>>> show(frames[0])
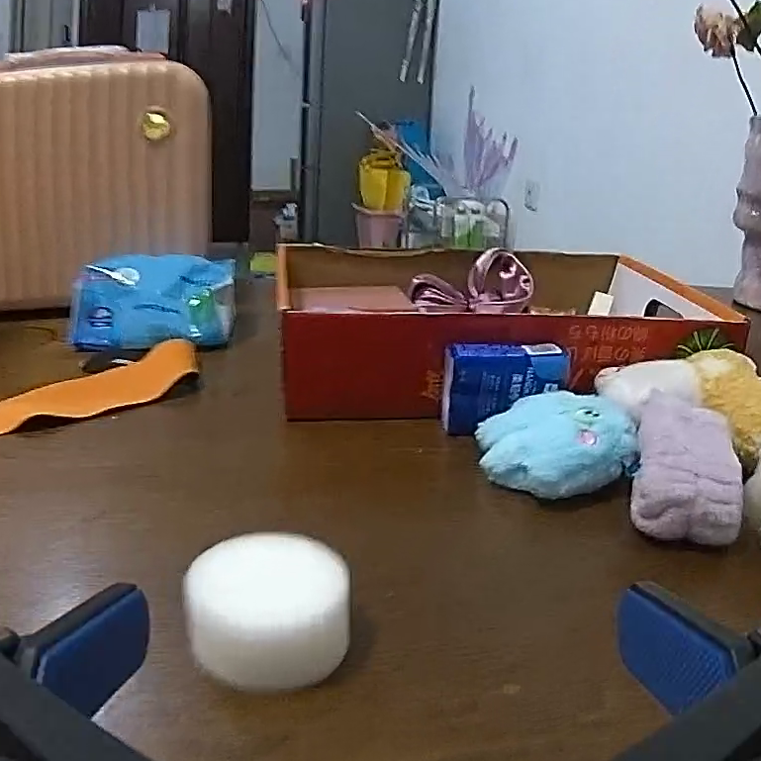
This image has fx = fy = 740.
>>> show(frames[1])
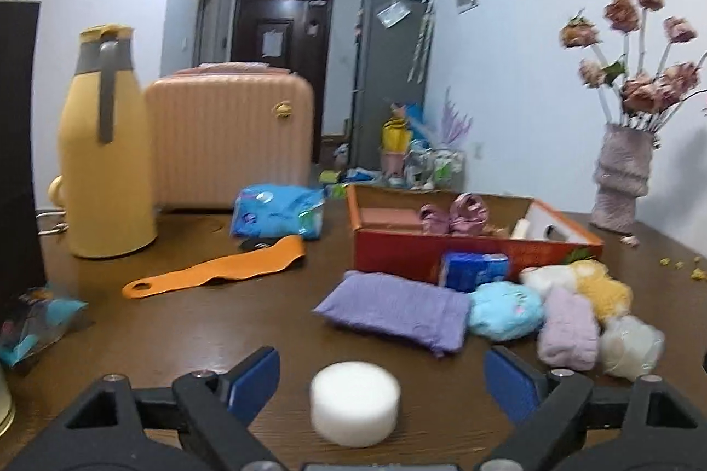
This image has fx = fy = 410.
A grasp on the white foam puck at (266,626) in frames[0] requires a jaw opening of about 57 mm.
